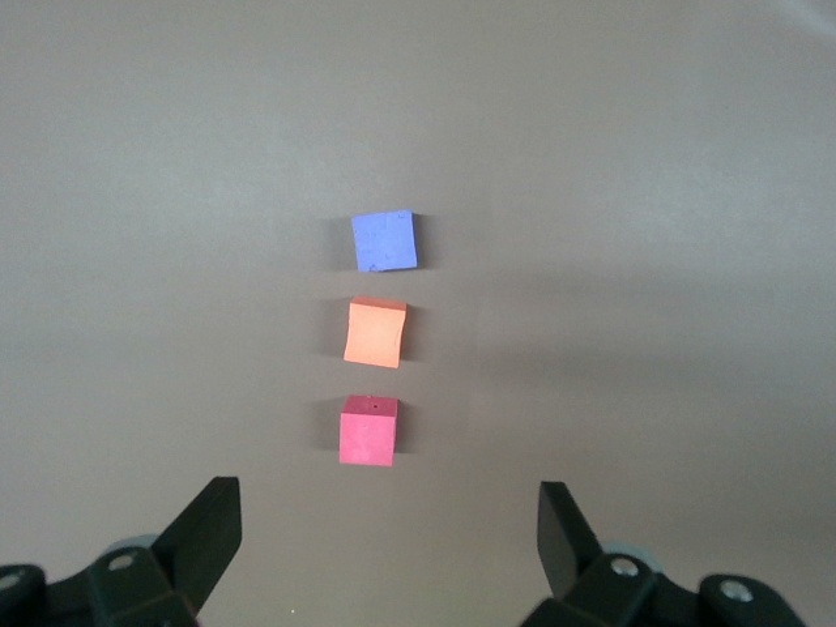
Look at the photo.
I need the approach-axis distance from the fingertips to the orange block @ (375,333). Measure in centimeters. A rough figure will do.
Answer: 38
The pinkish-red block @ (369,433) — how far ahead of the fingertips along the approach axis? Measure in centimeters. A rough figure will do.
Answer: 39
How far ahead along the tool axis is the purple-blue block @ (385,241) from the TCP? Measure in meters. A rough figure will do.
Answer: 0.37
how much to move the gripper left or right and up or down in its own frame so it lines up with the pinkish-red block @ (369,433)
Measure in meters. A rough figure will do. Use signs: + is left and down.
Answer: 0.05, 0.10
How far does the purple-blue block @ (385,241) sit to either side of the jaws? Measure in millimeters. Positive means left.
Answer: 28
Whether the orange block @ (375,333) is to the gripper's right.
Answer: no
